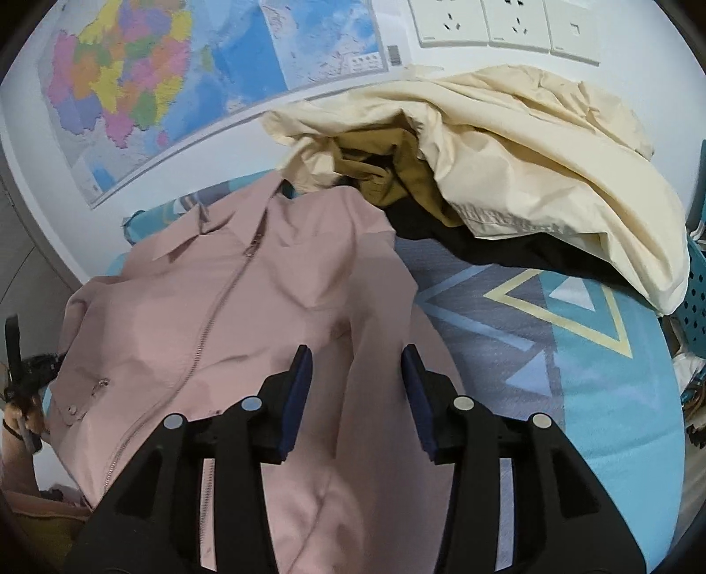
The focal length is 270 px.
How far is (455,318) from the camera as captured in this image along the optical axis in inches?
7.32

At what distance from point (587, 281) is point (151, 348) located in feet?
1.352

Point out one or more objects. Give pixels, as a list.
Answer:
- teal patterned cloth (595,375)
- wall map (154,74)
- blue perforated basket (696,300)

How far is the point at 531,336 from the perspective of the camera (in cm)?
15.8

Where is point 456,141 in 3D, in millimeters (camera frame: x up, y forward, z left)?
(104, 167, -74)

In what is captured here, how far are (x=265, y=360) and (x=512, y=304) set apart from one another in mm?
186

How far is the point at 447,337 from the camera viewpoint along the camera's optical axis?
0.178m

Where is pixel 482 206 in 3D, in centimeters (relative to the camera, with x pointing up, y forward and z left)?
(5.1, 15.7, -8.3)

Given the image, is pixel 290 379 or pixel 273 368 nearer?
pixel 290 379

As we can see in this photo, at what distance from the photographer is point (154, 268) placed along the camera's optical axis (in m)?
0.315

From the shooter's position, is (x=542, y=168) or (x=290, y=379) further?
(x=542, y=168)

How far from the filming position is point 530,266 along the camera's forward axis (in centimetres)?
19.2

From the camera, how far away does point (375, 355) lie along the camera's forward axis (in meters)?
0.120

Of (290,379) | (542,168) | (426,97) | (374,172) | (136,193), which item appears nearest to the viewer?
(290,379)

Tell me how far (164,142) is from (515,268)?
0.564 meters

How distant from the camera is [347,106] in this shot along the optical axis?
0.636ft

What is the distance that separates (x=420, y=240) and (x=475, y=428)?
203mm

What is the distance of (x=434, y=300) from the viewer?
20.1 cm
